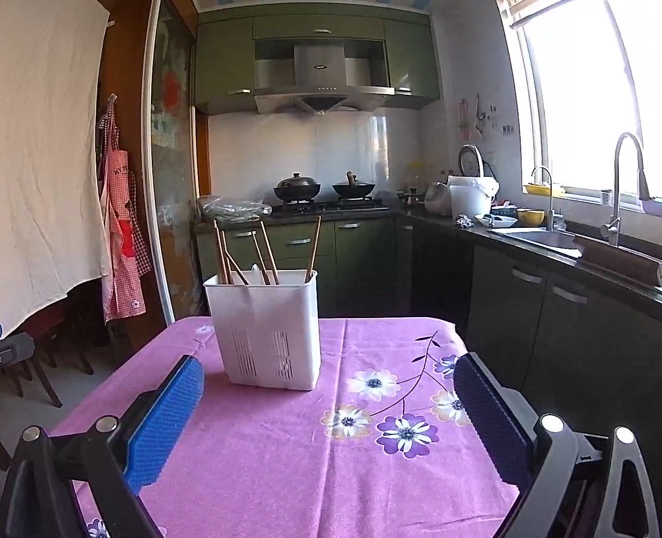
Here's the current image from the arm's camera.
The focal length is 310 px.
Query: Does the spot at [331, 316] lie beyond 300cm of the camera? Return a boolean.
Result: False
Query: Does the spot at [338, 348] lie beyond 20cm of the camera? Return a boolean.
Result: True
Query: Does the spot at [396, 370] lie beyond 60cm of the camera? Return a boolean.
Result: False
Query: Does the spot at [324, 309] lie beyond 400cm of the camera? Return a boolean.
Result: False
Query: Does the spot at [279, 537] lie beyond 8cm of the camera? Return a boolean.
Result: True
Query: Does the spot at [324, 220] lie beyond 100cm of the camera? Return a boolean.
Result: True
